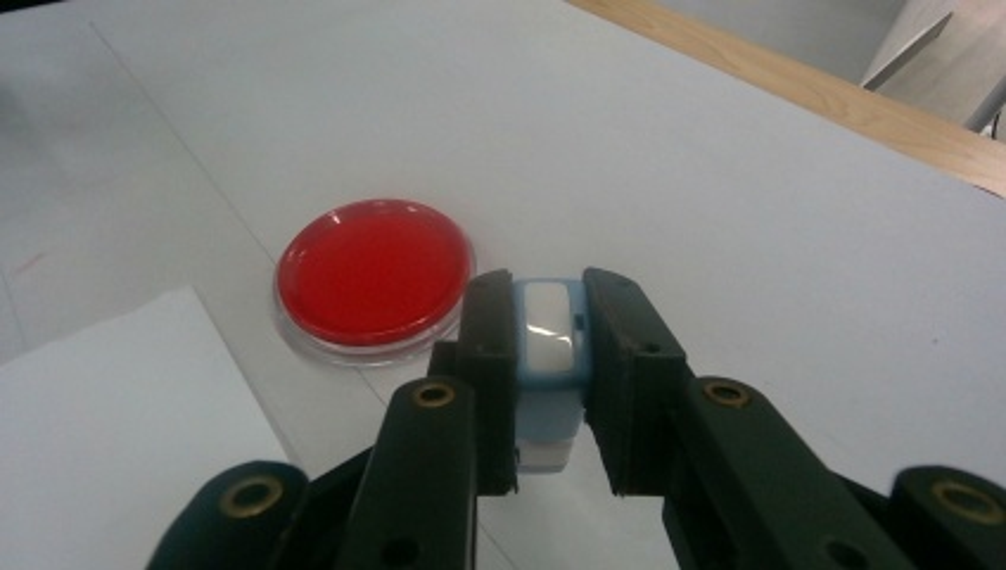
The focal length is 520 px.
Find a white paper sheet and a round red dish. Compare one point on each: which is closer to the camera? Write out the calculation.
White paper sheet: at (131, 412), depth ≈ 17.8 cm
Round red dish: at (376, 267), depth ≈ 20.7 cm
Comparison: 17.8 < 20.7
Closer to the camera: white paper sheet
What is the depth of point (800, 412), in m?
0.18
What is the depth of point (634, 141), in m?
0.28
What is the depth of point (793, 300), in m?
0.21
